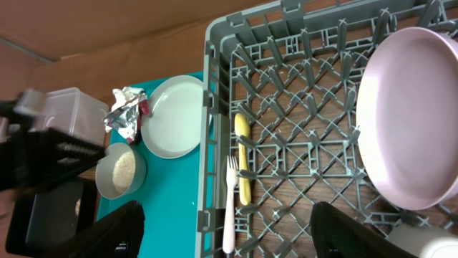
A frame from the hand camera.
1. What side-to-side motion aligns the claw with the yellow utensil? (Unit: inches)
1.0 in to the right
2. Tell the distance of the fingers tips to the white fork. (Unit: inches)
about 12.2 in
3. Looking down the gripper's axis, how far ahead of the tips is the yellow utensil? (Unit: inches)
about 12.0 in
